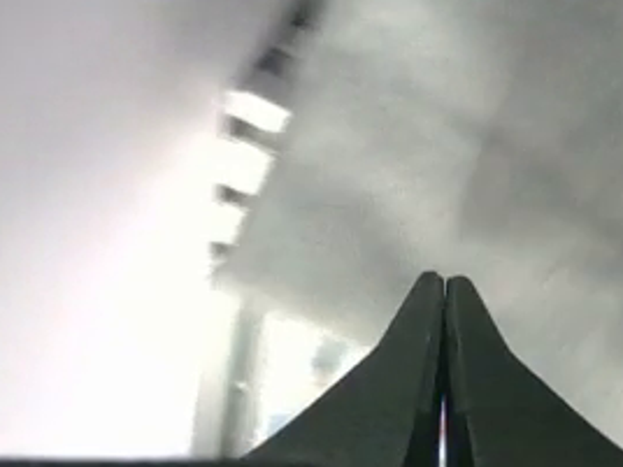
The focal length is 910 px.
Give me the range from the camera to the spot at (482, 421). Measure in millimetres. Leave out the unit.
87
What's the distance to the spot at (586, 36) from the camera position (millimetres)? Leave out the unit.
159
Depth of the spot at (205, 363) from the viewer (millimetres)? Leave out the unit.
355
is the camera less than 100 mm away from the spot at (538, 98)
no
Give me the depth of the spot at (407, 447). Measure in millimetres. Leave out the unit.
83
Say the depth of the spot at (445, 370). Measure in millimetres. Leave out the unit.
105
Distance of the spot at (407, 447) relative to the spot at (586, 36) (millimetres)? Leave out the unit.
103
